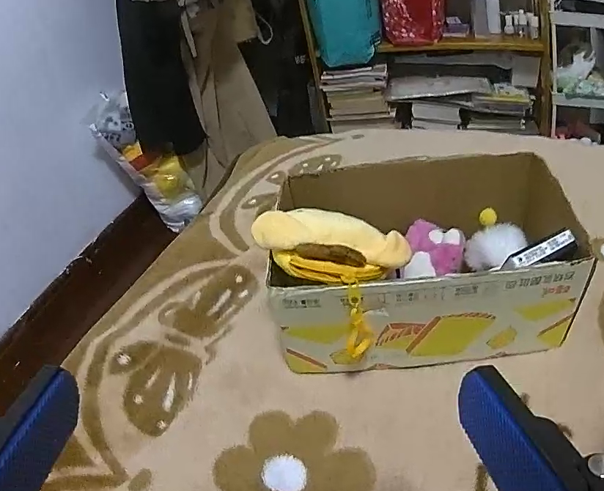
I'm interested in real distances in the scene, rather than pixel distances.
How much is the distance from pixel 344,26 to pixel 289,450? Around 1.102 m, point to point.
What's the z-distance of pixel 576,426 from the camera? Close to 0.287 m.
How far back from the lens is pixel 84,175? 1.230 m, roughly.
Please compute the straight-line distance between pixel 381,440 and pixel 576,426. The distance is about 0.159 m.
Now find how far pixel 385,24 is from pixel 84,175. Best guess: 0.980 m.
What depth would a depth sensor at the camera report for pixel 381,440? 0.319 m from the camera.
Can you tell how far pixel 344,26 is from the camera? I'd say 1.122 m.
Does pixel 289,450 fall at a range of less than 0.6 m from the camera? Yes.
